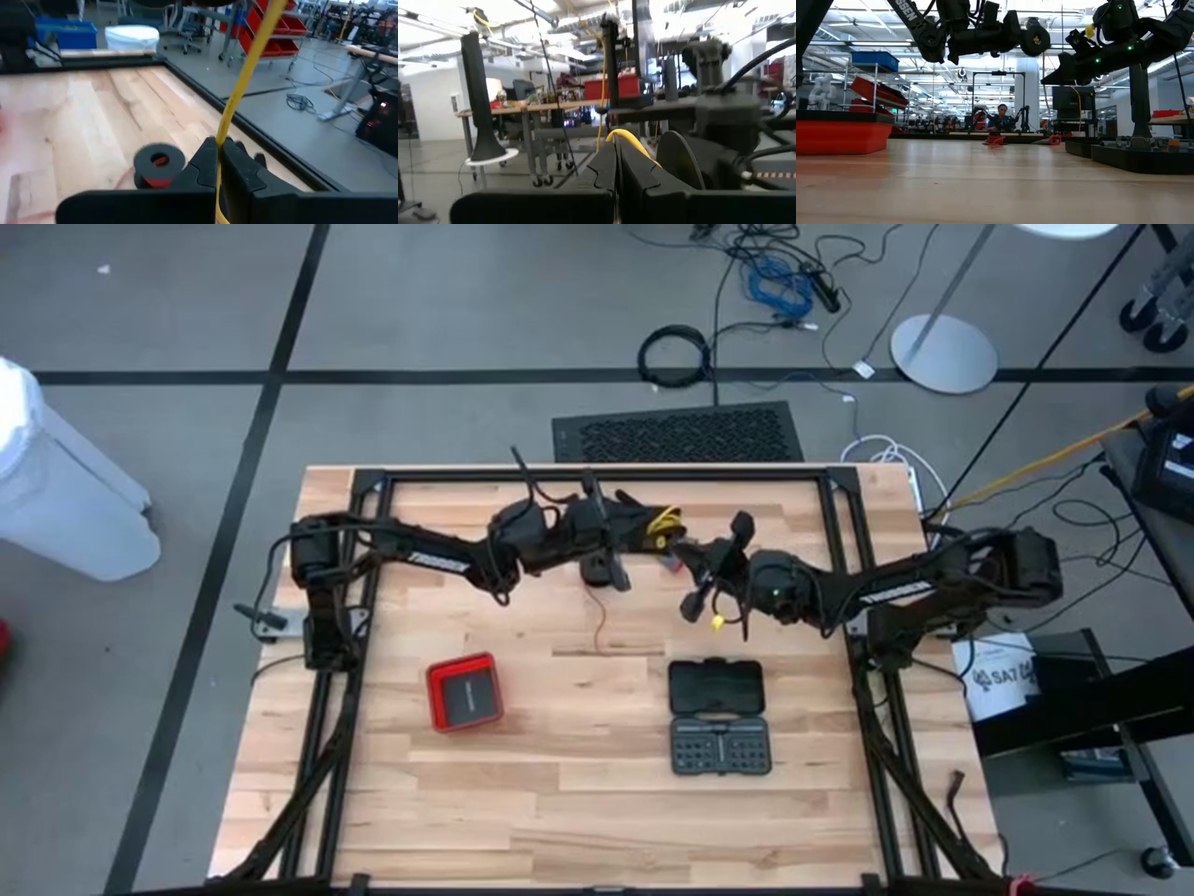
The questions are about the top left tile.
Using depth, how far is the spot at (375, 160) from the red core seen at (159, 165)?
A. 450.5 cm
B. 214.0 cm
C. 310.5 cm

B

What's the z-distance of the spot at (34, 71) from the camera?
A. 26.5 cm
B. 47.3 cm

B

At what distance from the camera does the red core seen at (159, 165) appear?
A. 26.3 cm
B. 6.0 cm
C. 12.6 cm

A

